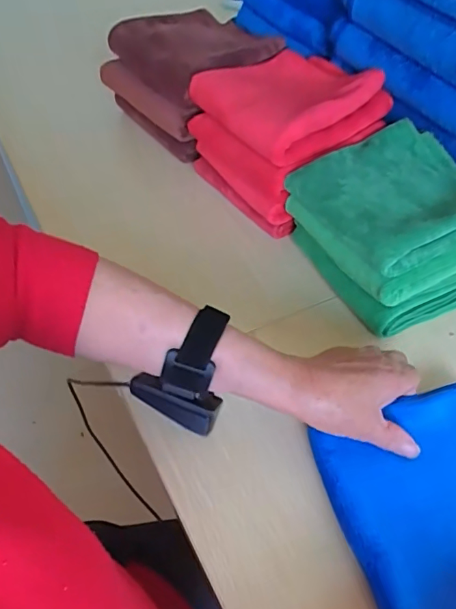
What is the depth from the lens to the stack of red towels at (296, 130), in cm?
55.6
